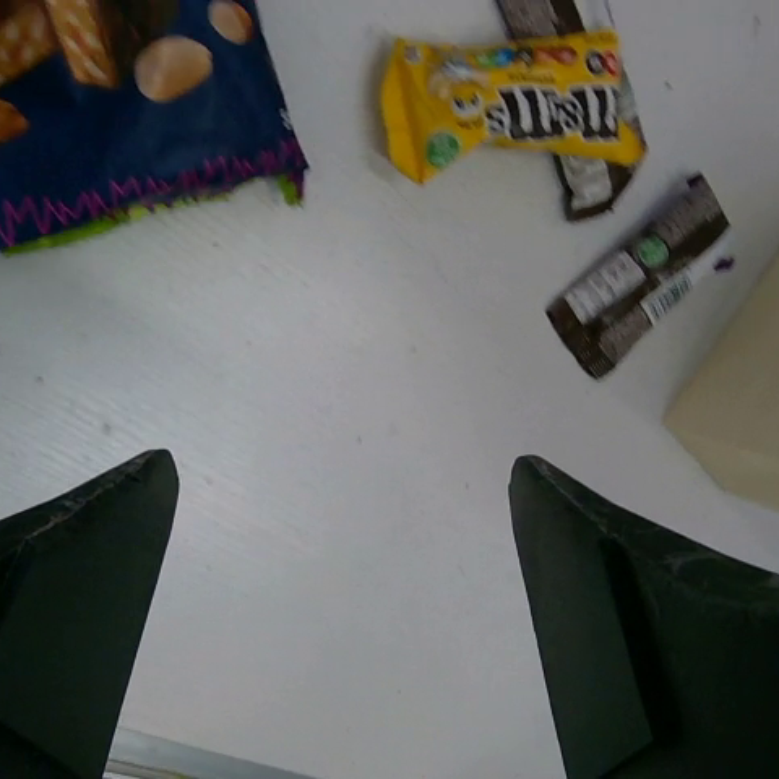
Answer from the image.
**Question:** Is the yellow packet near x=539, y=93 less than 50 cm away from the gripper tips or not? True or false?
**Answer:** True.

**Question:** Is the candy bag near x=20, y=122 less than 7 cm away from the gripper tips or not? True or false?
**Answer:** False.

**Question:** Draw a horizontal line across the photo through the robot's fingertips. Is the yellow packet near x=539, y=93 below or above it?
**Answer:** Above.

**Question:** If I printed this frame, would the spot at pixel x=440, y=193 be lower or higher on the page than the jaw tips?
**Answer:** Higher.

